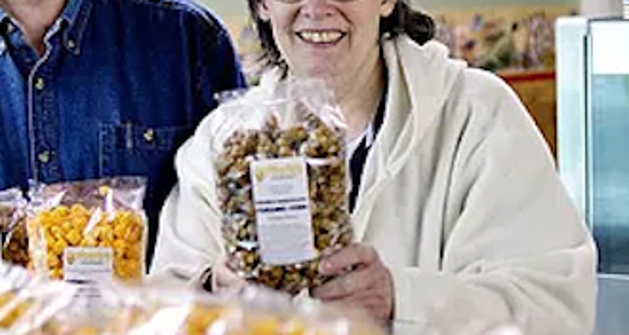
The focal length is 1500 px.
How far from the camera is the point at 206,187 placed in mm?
2172

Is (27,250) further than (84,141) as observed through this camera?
No

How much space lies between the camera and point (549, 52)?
6.47m

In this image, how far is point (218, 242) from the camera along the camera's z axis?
6.98ft

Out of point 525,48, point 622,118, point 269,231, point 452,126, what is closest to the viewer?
point 269,231

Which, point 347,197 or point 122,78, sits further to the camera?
point 122,78

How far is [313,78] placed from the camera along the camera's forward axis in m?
2.08

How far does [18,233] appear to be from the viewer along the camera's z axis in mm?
1974

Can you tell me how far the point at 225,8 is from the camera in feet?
17.8

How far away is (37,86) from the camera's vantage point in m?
2.32

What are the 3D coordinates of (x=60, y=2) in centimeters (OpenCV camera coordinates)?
(-40, -26, 235)

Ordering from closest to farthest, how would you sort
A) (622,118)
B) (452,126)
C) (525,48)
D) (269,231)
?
(269,231), (452,126), (622,118), (525,48)

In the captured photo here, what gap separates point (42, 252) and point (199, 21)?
646 millimetres

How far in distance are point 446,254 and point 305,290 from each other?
30 centimetres

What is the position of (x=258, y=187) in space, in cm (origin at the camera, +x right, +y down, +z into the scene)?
(-7, 2, 180)

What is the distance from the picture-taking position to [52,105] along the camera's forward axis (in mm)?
2330

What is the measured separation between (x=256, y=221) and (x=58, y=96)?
0.64 m

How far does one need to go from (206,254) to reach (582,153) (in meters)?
1.16

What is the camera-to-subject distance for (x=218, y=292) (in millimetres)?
1854

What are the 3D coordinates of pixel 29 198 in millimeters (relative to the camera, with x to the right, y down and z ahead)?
(-398, 44, 2111)

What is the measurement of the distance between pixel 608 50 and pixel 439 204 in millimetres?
1041

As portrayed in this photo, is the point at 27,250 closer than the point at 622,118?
Yes

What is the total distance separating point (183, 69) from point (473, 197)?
0.58m
